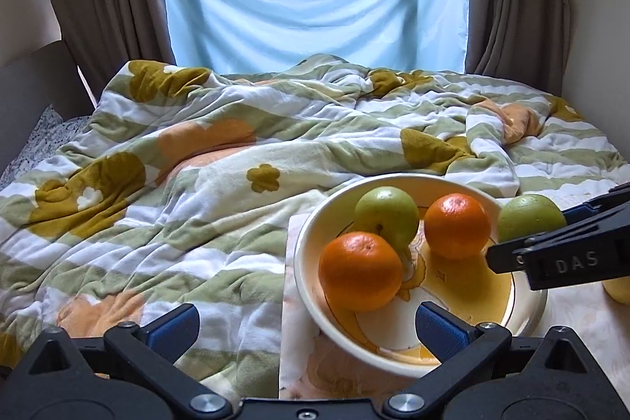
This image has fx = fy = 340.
Please work out how wide the orange at <361, 269> is. Give it in millimeters. Roughly is fine. Return JSON.
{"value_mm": 55}
